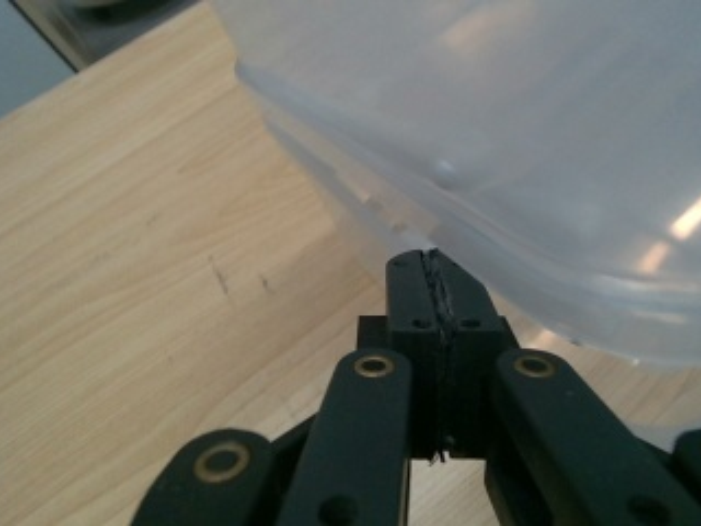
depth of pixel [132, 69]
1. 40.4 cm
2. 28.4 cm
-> 1
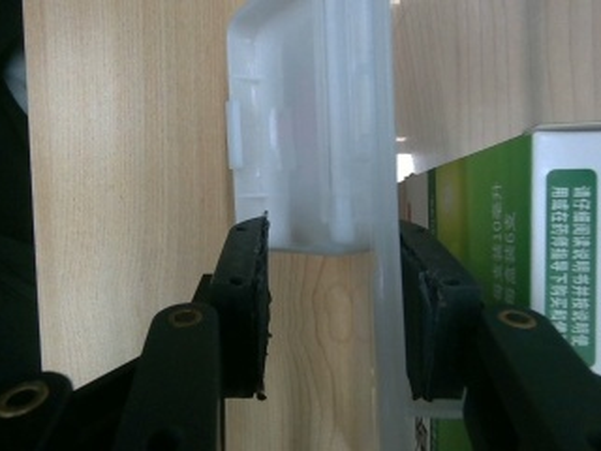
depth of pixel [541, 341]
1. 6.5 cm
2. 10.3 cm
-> 1
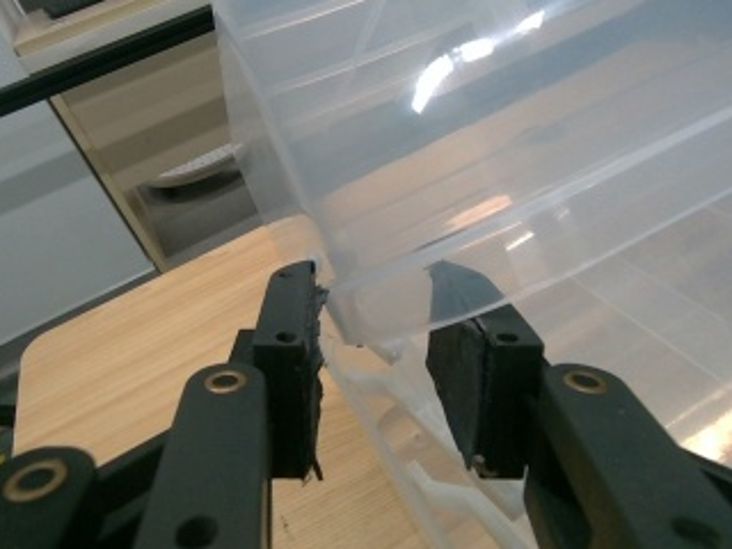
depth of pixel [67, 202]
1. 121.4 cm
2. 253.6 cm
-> 1
